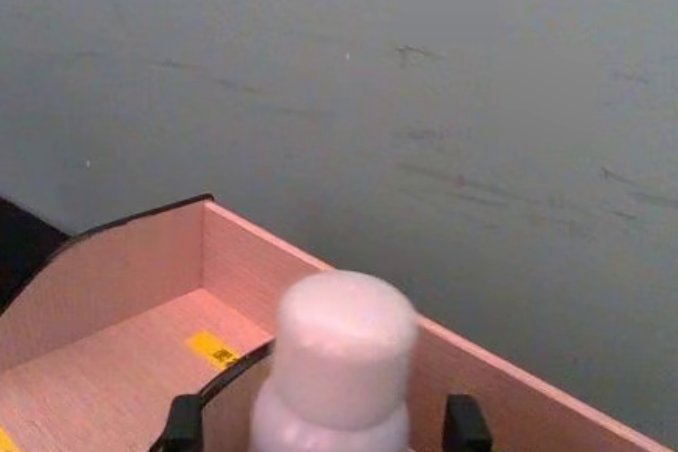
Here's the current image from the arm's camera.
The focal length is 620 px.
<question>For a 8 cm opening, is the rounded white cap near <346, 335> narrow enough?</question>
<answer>Yes.</answer>
